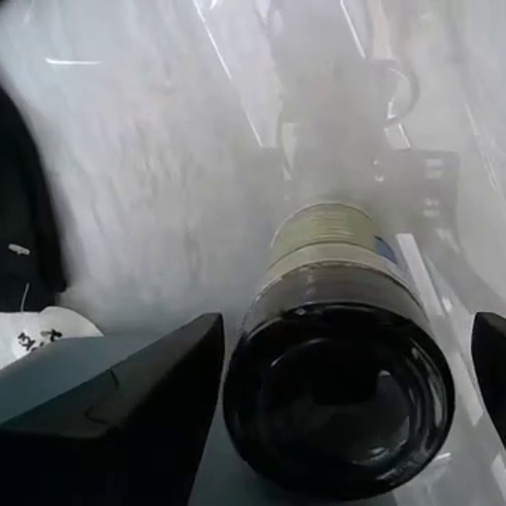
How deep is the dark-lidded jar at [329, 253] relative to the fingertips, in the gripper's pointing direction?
1 centimeter
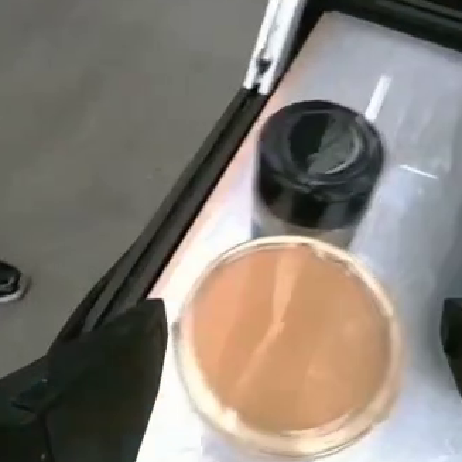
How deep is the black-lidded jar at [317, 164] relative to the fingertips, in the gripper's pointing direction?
5 centimeters
